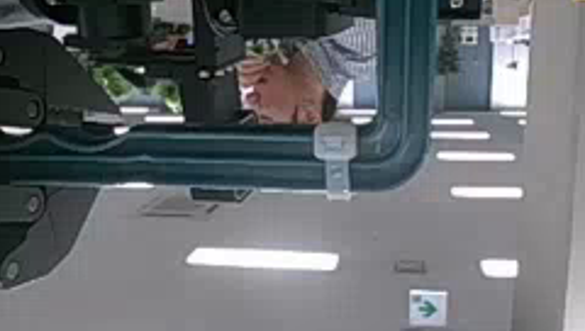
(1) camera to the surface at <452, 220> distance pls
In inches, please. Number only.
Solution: 157
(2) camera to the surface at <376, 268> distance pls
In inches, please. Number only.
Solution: 142
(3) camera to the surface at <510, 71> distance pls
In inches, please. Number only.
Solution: 221
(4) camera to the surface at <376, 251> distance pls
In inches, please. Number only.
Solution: 149
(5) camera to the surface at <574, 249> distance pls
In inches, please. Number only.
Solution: 77
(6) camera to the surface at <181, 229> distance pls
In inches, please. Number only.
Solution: 171
